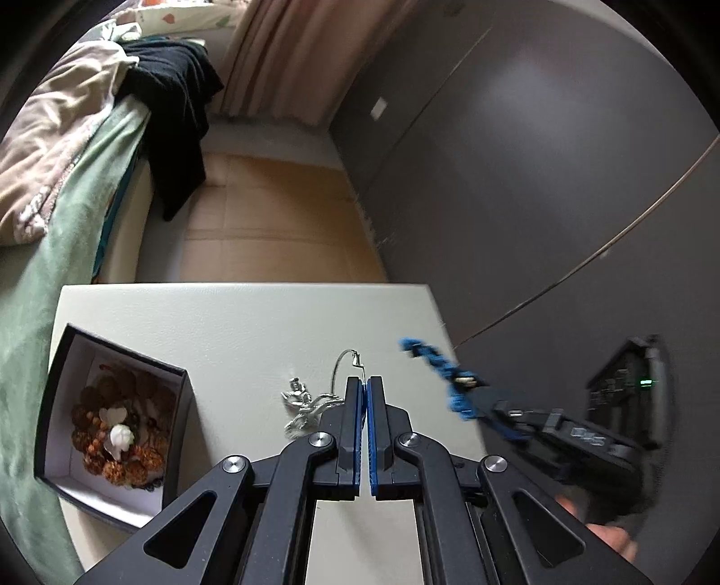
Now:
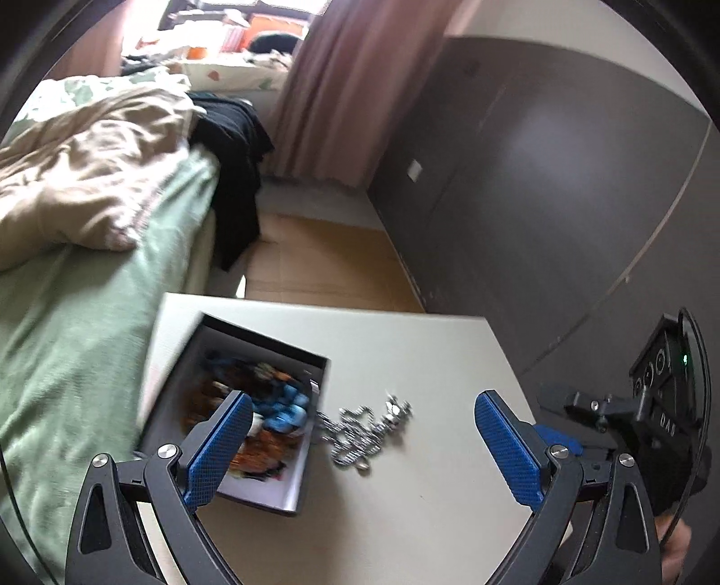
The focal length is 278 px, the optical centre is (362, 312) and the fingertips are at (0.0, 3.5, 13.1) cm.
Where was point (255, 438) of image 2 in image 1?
[129, 453]
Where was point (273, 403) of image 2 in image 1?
[145, 415]
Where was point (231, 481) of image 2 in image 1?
[123, 491]
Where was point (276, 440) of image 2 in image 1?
[151, 455]
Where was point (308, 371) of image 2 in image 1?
[175, 381]
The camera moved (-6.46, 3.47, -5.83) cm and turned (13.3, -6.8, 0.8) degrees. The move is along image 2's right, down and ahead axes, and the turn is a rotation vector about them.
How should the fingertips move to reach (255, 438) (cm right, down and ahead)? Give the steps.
In image 1: (129, 453)
Lens distortion: too large to triangulate
Estimated depth ≈ 16.6 cm
Right of the camera ≈ -7.3 cm
Down from the camera ≈ 8.6 cm
Offset = (right, down, depth) - fingertips = (-7.3, 8.6, 16.6) - (0.0, 3.5, 13.1) = (-7.3, 5.1, 3.5) cm
Between the fingers? no
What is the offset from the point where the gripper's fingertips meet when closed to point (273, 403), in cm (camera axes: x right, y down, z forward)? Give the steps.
In image 1: (145, 415)
Lens distortion: too large to triangulate
Estimated depth ≈ 18.2 cm
Right of the camera ≈ -6.3 cm
Down from the camera ≈ 6.4 cm
Offset = (right, down, depth) - fingertips = (-6.3, 6.4, 18.2) - (0.0, 3.5, 13.1) = (-6.3, 2.9, 5.1) cm
Between the fingers? no
